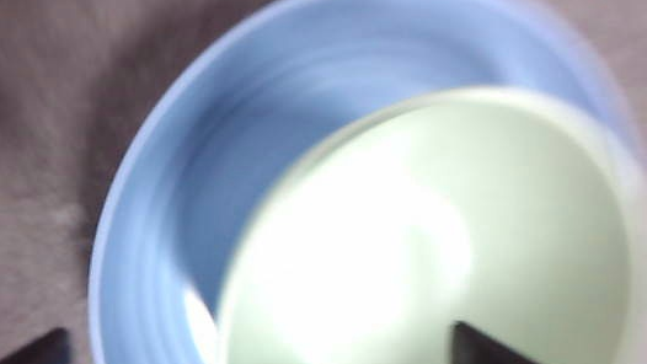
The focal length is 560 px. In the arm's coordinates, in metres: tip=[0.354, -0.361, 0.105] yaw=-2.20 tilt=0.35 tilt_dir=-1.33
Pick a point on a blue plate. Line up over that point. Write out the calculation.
Blue plate: pixel (358, 42)
Going straight down, the gripper lands at: (234, 296)
Error right in the image ≈ 0.043 m
Error up in the image ≈ 0.076 m
Image right, in the arm's axes = (cos(yaw), sin(yaw)) = (cos(-2.20), sin(-2.20)) = (-0.589, -0.808)
Image up, in the arm's axes = (-sin(yaw), cos(yaw)) = (0.808, -0.589)
Move = error right · image right + error up · image up = 0.043 · (-0.589, -0.808) + 0.076 · (0.808, -0.589) = (0.036, -0.080) m
Goal = tip + move = (0.354, -0.361) + (0.036, -0.080) = (0.390, -0.441) m
Length of the move = √(0.036² + (-0.080)²) = 0.088 m
Already lined up (within 0.02 m)? 0.088 ≥ 0.02, so no
